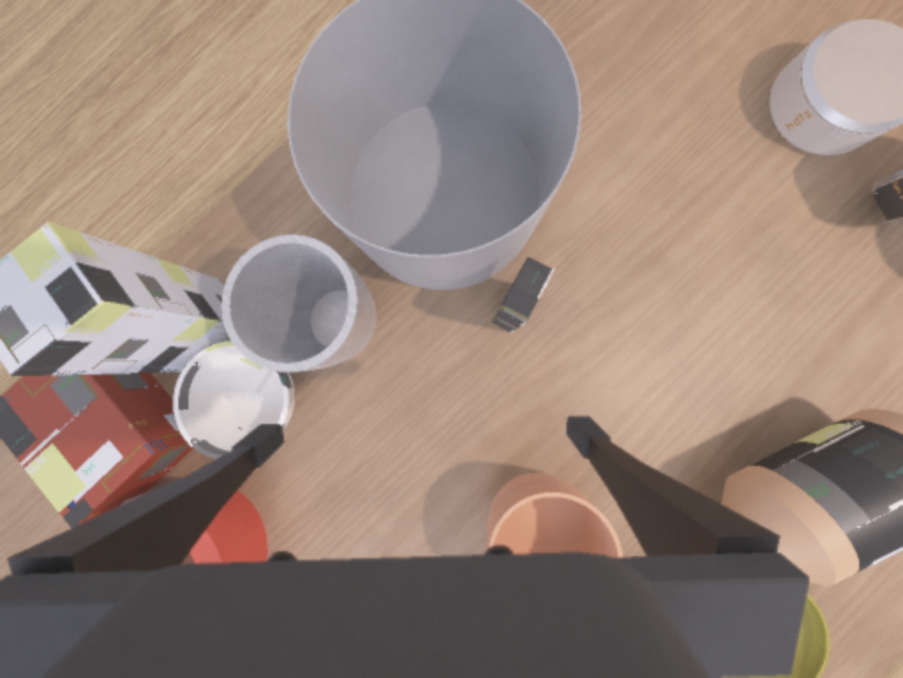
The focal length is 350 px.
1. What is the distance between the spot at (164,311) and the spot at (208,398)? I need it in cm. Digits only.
10
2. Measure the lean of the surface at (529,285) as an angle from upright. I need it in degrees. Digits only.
90
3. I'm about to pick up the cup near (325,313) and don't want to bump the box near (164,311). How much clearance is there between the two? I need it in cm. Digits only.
3
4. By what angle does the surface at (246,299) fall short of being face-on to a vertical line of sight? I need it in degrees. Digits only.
89
